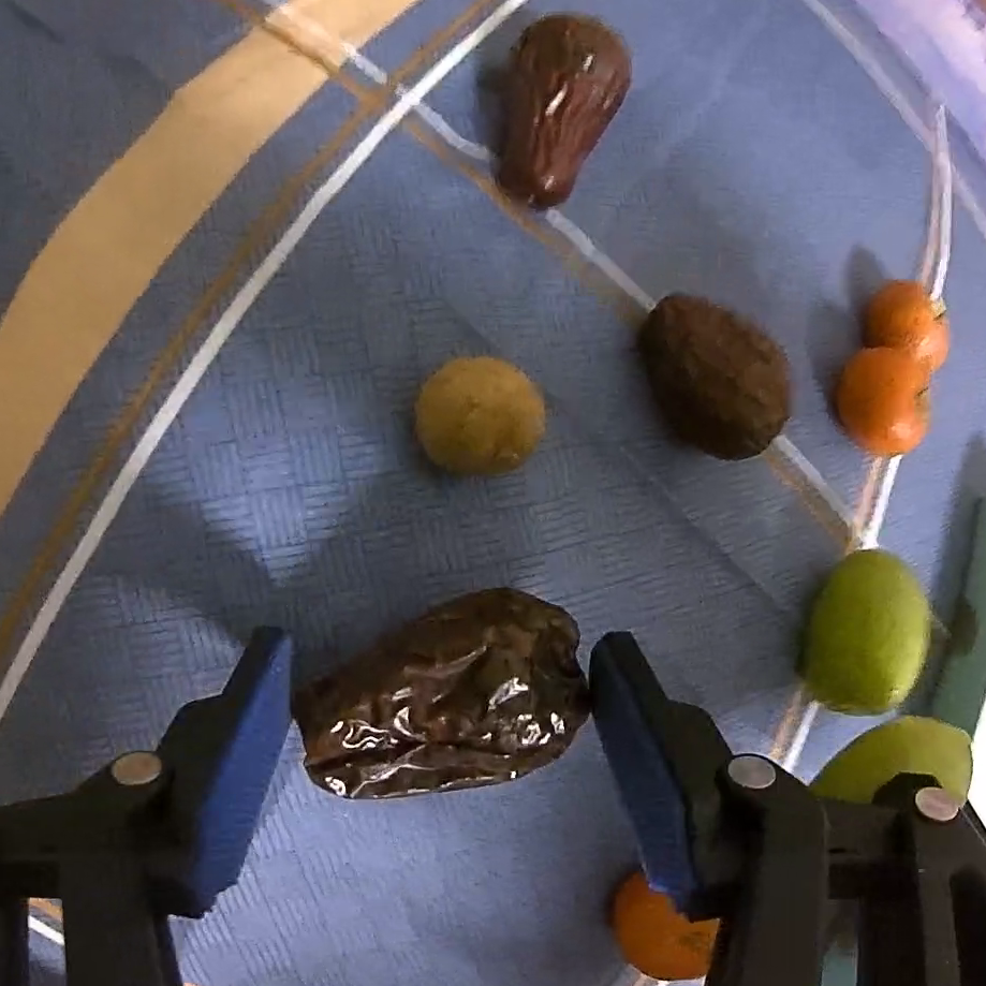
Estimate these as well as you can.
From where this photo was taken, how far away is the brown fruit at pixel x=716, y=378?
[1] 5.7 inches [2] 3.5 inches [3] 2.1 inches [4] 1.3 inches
1
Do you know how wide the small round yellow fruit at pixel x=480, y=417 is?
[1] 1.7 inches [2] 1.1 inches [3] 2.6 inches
2
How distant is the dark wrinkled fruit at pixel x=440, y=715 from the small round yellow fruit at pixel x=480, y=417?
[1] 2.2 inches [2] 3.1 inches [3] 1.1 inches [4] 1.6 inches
1
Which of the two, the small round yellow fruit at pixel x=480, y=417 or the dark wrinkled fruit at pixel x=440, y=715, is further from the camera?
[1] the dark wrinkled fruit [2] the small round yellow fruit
2
